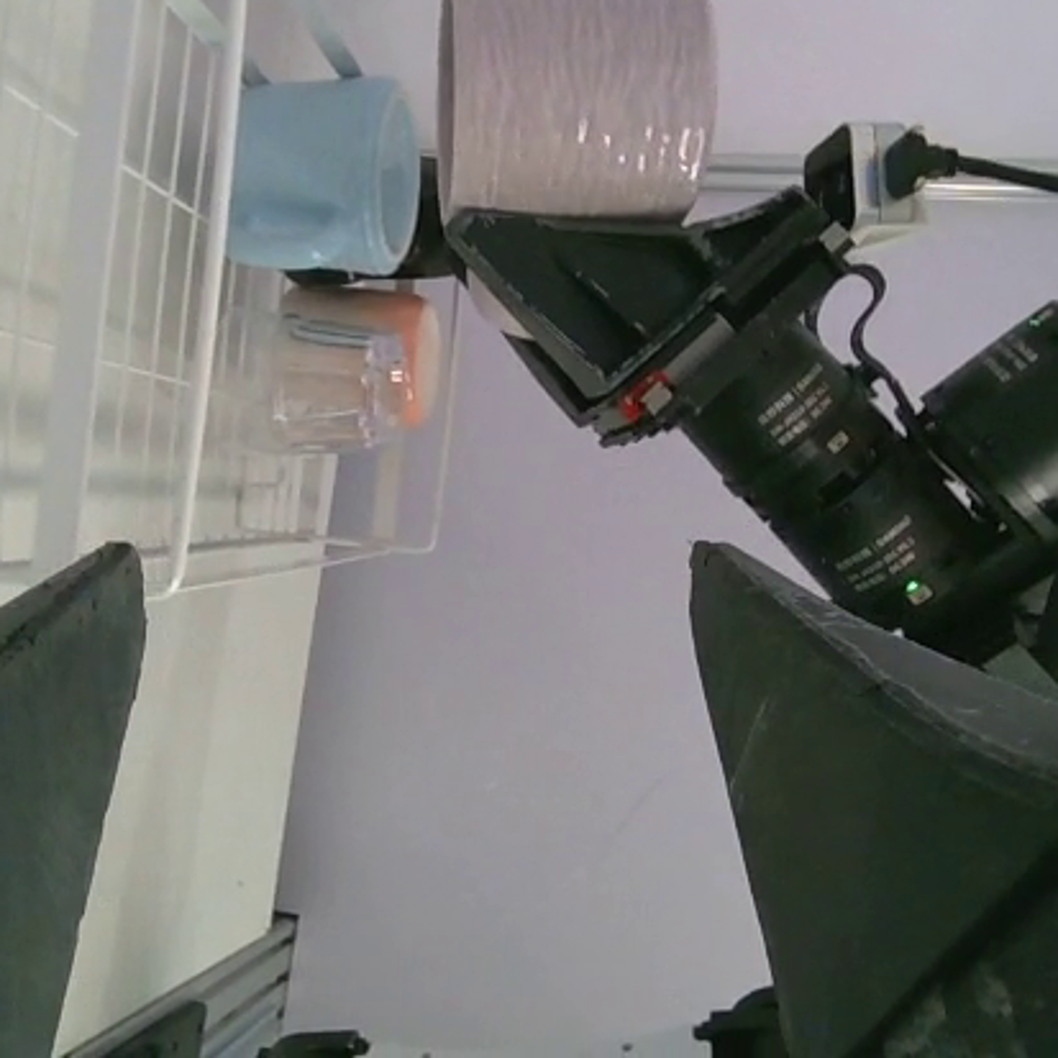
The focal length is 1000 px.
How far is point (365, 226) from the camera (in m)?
0.499
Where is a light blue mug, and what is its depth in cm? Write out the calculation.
Position in the image: (329, 160)
Endpoints: (319, 268), (333, 82)
Size in the image = √((333 − 319)² + (268 − 82)²) = 187 px
True size ≈ 9.6 cm
Distance = focal length × true size / size in the image = 1000 × 9.6 / 187 = 51.3 cm
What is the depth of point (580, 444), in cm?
93.9
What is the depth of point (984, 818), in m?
0.071
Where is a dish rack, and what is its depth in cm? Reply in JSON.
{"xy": [60, 406], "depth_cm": 29.3}
